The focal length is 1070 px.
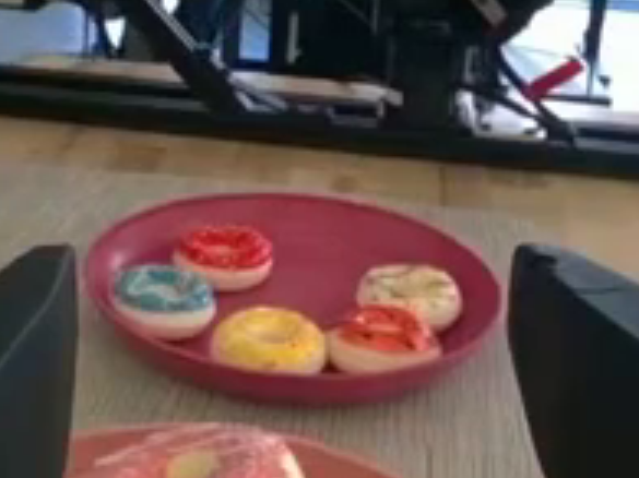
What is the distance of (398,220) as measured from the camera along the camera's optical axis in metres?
0.604

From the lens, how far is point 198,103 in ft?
2.587

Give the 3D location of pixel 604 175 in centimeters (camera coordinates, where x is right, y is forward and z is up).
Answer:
(19.6, 76.3, 4.6)

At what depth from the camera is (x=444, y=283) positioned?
20.98 inches

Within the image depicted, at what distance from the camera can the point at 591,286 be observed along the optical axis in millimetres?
97

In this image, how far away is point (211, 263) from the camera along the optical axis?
54.4cm

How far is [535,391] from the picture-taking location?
104mm

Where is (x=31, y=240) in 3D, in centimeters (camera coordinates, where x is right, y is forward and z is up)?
(-16.1, 58.2, -0.1)

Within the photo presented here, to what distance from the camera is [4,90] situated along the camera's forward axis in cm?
77.9

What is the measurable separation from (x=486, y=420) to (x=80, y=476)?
19.0cm

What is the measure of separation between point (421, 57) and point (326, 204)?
0.189 meters

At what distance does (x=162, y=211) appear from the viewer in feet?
1.876

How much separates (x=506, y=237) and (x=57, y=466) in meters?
0.568

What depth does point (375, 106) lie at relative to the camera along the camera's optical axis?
31.56 inches

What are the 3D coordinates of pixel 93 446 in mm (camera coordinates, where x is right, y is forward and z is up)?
(-77, 362, -69)
